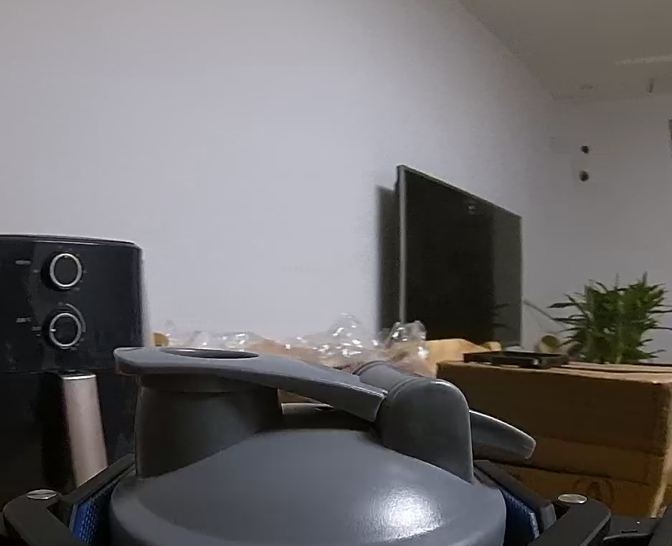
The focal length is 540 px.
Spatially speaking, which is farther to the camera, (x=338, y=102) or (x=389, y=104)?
(x=389, y=104)

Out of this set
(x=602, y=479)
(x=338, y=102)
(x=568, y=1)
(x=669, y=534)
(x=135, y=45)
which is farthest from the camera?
(x=568, y=1)

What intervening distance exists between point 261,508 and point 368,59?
1.682 m

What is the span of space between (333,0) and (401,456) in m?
1.649

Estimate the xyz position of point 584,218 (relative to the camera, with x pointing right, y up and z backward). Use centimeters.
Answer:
(149.6, 36.1, -298.4)

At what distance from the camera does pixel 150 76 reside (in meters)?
1.032

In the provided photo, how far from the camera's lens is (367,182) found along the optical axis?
61.76 inches

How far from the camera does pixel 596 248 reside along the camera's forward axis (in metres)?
2.933

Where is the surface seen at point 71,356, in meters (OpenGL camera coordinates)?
(-0.250, -0.074, -0.457)

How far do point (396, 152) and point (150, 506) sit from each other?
5.474ft

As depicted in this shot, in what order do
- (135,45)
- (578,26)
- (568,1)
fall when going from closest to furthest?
(135,45)
(568,1)
(578,26)

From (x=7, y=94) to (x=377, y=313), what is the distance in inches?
45.95

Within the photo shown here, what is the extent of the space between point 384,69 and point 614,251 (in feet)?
6.502

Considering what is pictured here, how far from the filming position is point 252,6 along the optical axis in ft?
4.098

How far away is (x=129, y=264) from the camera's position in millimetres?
549

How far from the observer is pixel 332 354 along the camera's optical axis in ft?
1.991

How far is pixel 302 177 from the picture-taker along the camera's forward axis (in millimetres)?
1368

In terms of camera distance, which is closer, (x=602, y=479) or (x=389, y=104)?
(x=602, y=479)

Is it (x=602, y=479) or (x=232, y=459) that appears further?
(x=602, y=479)

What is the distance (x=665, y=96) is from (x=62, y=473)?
3.513 meters

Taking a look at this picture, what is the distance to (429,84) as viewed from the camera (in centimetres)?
186.8

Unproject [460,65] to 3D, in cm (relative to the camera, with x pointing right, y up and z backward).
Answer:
(51.5, 86.9, -206.3)

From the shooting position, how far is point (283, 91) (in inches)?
52.15
